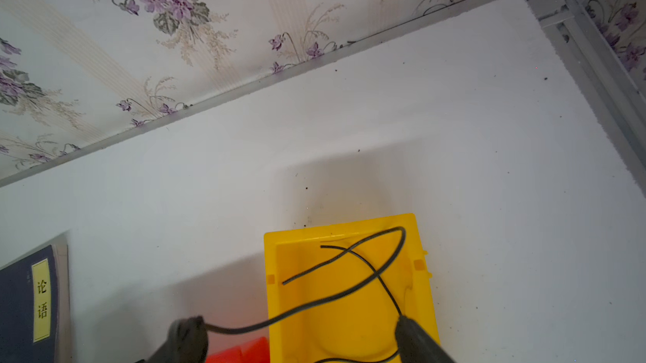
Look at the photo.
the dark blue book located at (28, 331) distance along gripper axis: 6.0 in.
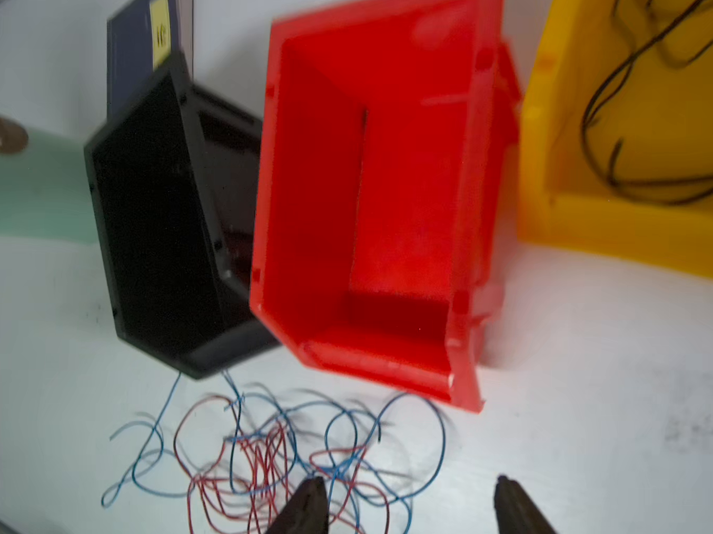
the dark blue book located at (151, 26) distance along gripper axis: 13.6 in.
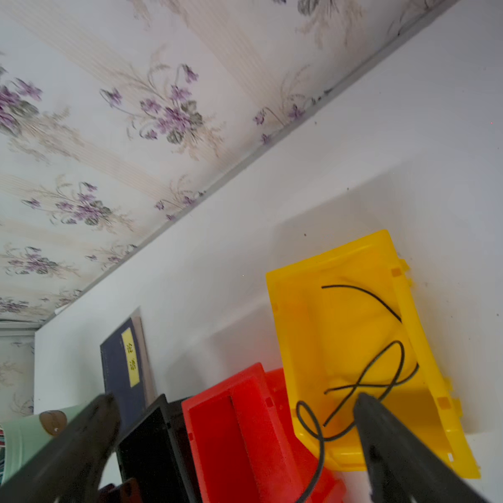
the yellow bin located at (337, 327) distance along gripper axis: 7.3 in.
